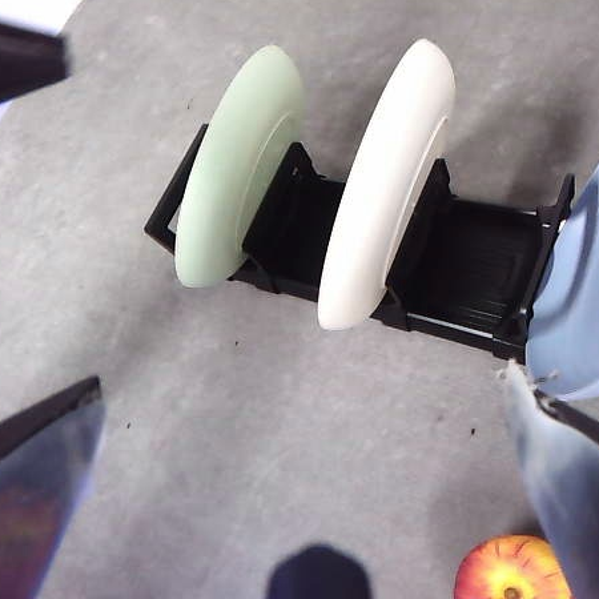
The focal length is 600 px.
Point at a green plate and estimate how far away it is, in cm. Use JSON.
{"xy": [240, 160], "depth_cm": 39.9}
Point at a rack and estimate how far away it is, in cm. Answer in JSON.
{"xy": [473, 273], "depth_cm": 46.0}
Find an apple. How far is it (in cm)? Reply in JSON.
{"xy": [513, 571], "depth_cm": 32.0}
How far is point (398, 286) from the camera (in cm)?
43.6
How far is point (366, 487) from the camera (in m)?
0.428
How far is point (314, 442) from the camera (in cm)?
45.7
